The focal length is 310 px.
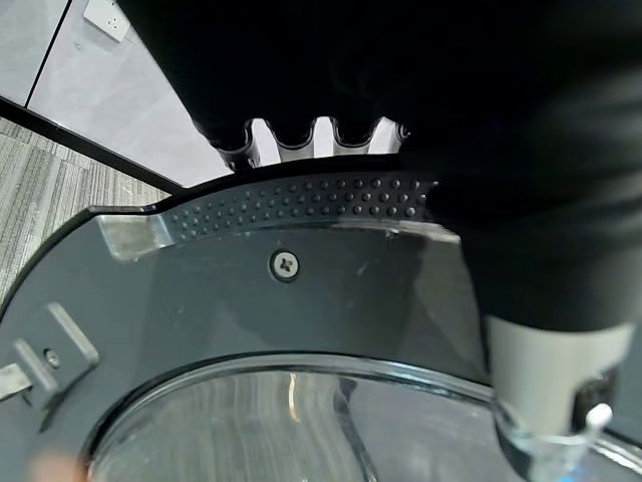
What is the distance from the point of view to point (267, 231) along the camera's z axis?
0.290 feet

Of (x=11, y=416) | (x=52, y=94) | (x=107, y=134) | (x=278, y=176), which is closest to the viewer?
(x=278, y=176)

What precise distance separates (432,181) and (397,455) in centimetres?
8.2

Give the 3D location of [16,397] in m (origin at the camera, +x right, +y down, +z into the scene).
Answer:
(-0.120, 0.053, 0.120)

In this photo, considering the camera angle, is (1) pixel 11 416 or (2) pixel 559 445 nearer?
(2) pixel 559 445

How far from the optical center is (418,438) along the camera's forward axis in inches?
3.65

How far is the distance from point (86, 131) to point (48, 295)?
88.0cm

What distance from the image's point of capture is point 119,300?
10.4 cm

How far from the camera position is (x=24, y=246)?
526 millimetres

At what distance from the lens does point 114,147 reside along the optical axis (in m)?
0.816

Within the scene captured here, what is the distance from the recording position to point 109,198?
28.91 inches

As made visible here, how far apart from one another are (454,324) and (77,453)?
14.8 cm

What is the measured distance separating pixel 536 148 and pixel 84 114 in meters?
0.970

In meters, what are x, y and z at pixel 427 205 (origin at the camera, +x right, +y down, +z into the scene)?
(0.022, -0.012, 0.070)

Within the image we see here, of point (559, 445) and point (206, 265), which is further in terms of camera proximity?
point (206, 265)

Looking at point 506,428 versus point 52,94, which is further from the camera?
point 52,94

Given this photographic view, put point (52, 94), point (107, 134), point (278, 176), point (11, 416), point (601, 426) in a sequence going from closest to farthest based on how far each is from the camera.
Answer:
1. point (601, 426)
2. point (278, 176)
3. point (11, 416)
4. point (52, 94)
5. point (107, 134)

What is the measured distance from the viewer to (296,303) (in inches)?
3.61

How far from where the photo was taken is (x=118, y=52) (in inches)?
26.68

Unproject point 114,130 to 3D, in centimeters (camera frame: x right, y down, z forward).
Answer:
(-53.0, -31.9, 78.6)

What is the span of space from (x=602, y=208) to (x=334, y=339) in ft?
0.221

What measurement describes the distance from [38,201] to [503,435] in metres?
0.796

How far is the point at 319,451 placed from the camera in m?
0.103
